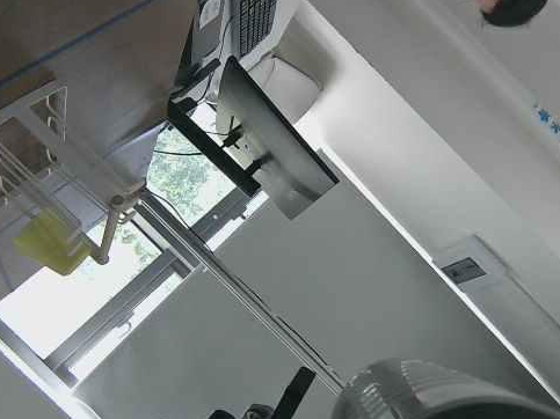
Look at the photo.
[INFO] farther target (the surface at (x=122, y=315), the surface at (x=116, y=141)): The surface at (x=122, y=315)
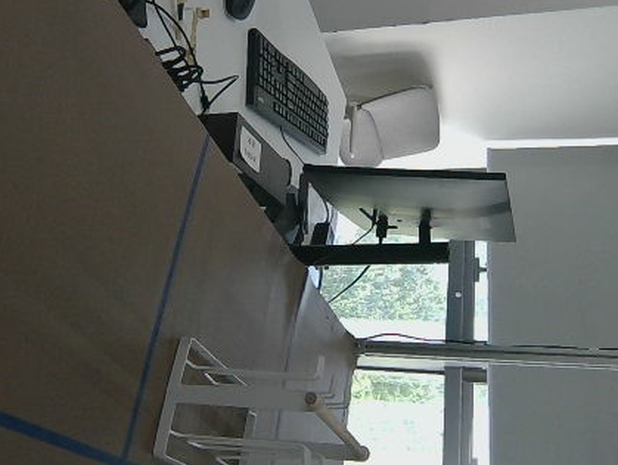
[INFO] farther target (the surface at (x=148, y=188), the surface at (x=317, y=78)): The surface at (x=317, y=78)
